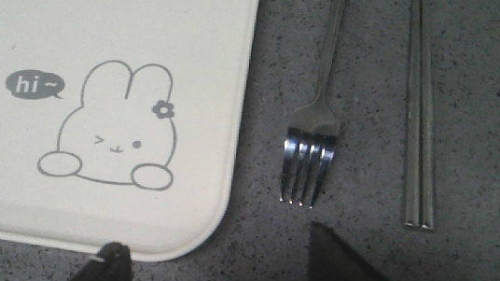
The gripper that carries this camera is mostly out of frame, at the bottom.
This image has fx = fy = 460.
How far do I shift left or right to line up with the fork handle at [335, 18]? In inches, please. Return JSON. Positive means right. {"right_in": 2.6}
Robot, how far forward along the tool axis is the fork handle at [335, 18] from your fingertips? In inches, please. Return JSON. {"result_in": 6.9}
